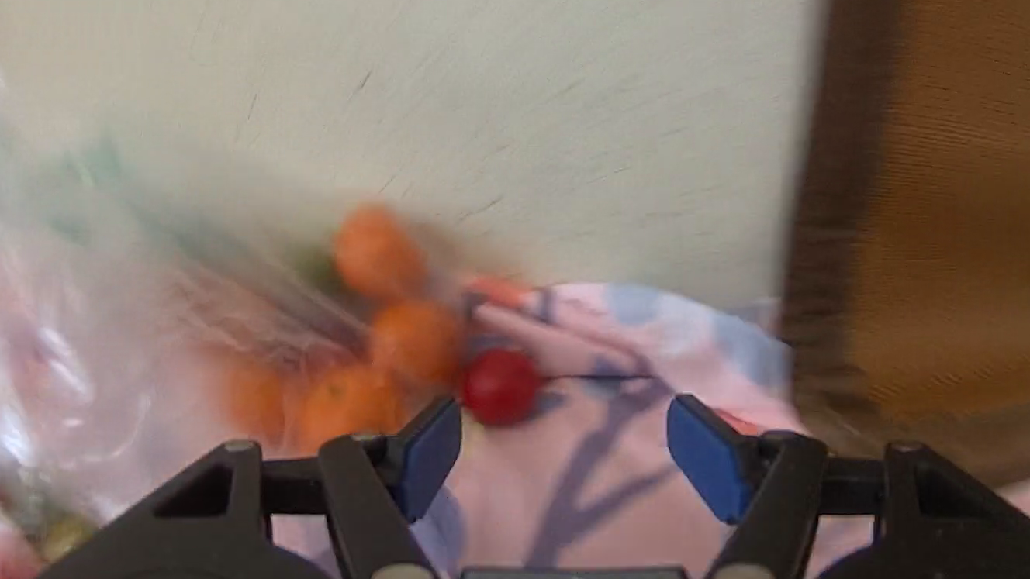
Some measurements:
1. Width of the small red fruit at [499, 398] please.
That'd be about 2.6 cm.
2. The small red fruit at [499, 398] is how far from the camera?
Depth: 18.9 cm.
